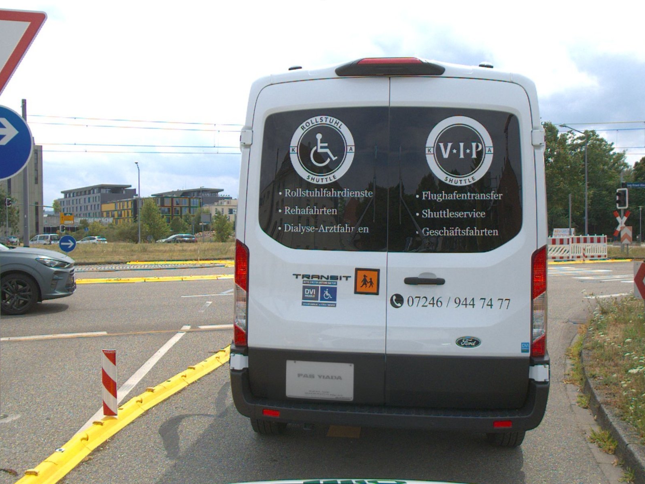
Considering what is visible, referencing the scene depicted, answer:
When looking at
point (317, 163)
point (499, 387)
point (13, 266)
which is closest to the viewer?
point (499, 387)

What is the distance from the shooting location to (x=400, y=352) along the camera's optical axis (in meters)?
3.80

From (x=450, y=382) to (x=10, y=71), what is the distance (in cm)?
416

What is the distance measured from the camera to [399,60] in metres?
3.89

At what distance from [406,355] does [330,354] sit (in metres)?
0.44

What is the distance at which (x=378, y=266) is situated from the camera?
12.5ft

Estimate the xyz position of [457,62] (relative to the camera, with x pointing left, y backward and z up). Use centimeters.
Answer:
(-81, -392, 103)

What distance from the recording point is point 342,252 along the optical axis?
3.89m

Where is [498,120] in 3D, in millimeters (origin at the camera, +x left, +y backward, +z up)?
(-1055, -3891, 692)

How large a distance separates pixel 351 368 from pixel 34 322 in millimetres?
8527

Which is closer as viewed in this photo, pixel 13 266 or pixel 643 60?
pixel 643 60

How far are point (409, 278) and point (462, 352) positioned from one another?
52 centimetres

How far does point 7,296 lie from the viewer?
11599 mm

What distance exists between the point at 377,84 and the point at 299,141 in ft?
1.89

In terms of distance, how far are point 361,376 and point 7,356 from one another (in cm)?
579

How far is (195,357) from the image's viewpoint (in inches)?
307

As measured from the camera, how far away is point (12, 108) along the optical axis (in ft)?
18.3

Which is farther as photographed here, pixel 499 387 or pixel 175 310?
pixel 175 310

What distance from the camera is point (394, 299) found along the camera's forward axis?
3.84 m

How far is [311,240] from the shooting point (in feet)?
12.9

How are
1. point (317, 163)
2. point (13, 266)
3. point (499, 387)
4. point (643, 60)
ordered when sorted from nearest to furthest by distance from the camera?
point (499, 387) → point (317, 163) → point (643, 60) → point (13, 266)

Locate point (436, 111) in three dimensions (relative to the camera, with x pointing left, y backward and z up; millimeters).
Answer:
(-668, -3812, 731)

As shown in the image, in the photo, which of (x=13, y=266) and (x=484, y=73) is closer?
(x=484, y=73)
